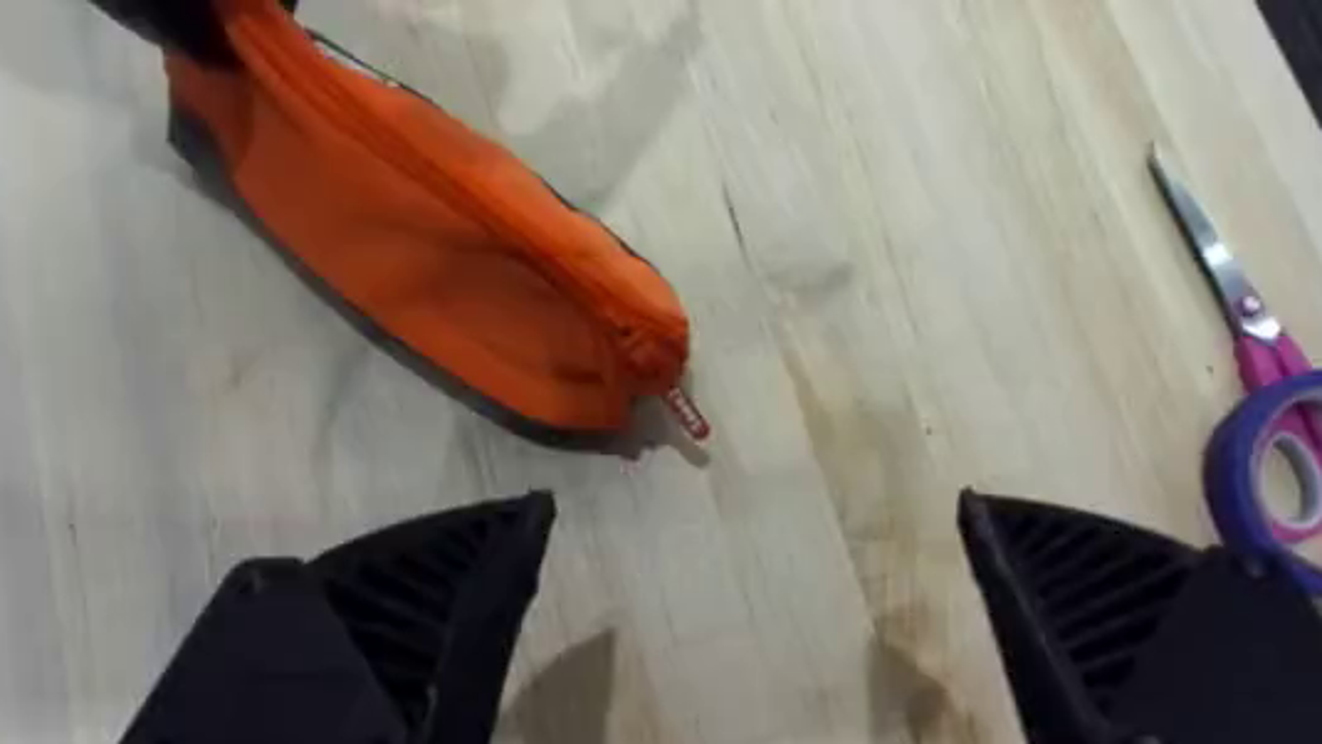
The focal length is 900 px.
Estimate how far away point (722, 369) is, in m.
0.383
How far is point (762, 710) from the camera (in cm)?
34.6
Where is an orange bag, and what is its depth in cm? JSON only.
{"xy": [411, 213], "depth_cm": 30.1}
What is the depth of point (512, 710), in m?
0.334
